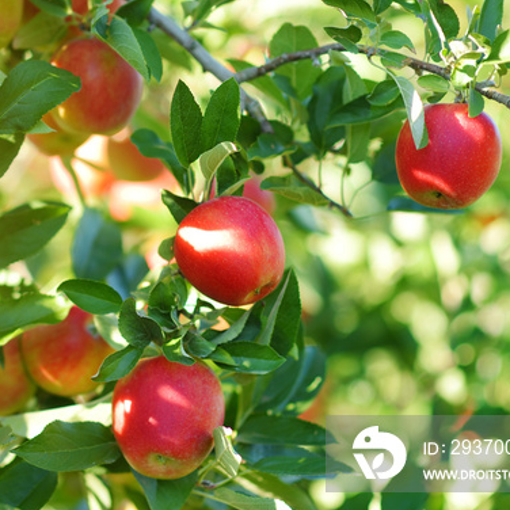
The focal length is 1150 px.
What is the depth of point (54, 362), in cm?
86.7
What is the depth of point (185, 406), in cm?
73.0
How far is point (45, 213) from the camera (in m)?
0.841
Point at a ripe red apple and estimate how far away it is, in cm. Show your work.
Position in the image: (167, 417)
Edge pixels: (149, 476), (182, 365)
Size in the image = √((182 - 149)² + (476 - 365)²) = 116 px
True size ≈ 7.4 cm
Distance = focal length × true size / size in the image = 1150 × 7.4 / 116 = 73.4 cm
